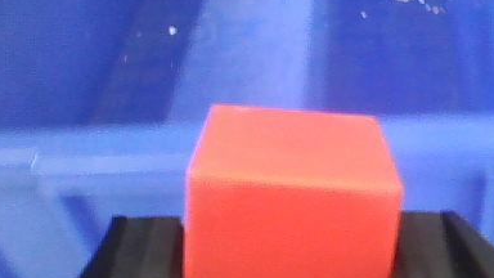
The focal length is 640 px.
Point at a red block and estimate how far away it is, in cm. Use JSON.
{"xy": [290, 229], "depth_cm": 10.0}
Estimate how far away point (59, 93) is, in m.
0.501
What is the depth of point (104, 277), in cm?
9.3
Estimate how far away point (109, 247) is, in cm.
10.0
